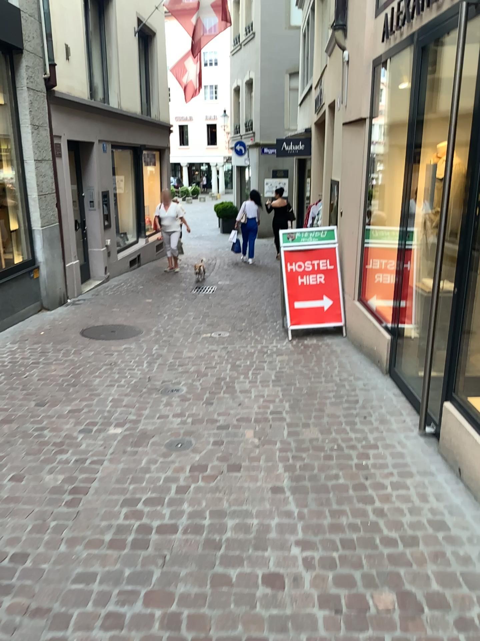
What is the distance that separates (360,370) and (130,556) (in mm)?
2683

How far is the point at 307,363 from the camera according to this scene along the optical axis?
4723 millimetres

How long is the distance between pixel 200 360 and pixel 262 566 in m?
2.75

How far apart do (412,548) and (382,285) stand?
2.44 meters

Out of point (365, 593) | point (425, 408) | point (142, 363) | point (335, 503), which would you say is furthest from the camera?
point (142, 363)

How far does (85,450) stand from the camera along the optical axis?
3.28 metres

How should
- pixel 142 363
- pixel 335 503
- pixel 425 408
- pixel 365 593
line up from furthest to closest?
pixel 142 363 > pixel 425 408 > pixel 335 503 > pixel 365 593

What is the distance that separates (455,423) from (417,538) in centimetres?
81

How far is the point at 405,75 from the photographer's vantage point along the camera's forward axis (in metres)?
3.81

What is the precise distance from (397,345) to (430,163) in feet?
5.30

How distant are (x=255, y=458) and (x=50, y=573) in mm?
1293

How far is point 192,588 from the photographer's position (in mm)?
2131

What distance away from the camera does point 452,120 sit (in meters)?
2.86

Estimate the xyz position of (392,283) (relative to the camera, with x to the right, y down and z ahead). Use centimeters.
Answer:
(120, -24, 419)

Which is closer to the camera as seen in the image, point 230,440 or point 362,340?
point 230,440

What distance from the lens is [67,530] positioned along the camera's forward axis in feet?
8.23

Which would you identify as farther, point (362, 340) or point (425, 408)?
point (362, 340)

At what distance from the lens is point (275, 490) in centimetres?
280

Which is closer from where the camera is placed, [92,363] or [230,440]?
[230,440]

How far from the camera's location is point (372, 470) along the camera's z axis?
116 inches

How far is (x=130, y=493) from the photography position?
111 inches

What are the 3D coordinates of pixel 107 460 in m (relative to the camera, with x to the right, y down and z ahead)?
(-0.78, 0.87, 3.16)

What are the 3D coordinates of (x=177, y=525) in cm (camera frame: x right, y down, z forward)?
(-29, 100, 253)
